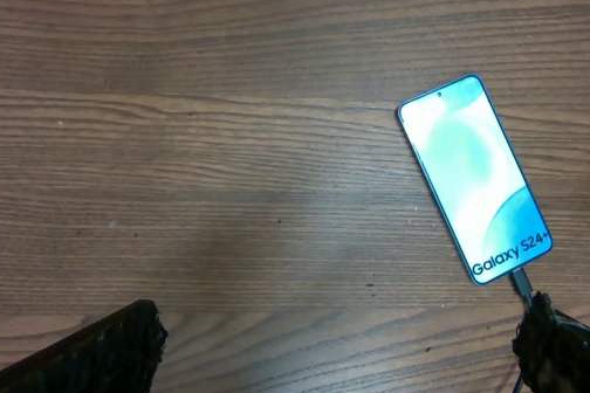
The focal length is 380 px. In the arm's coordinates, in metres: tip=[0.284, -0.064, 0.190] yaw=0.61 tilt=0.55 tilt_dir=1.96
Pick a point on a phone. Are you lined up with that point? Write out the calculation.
Phone: pixel (475, 176)
Going straight down, the gripper lands at: (312, 250)
Error right in the image ≈ 0.128 m
Error up in the image ≈ 0.059 m
Image right, in the arm's axes = (cos(yaw), sin(yaw)) = (cos(0.61), sin(0.61)) = (0.820, 0.573)
Image up, in the arm's axes = (-sin(yaw), cos(yaw)) = (-0.573, 0.820)
Move = error right * image right + error up * image up = 0.128 * (0.820, 0.573) + 0.059 * (-0.573, 0.820) = (0.071, 0.122) m
New position = tip + move = (0.284, -0.064) + (0.071, 0.122) = (0.355, 0.058) m
Distance to move = sqrt(0.071^2 + 0.122^2) = 0.141 m
Lined up (within 0.02 m)? 0.141 >= 0.02, so no
